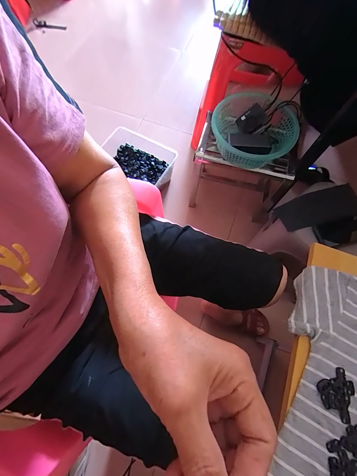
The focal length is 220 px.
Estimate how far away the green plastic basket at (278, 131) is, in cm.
65.1
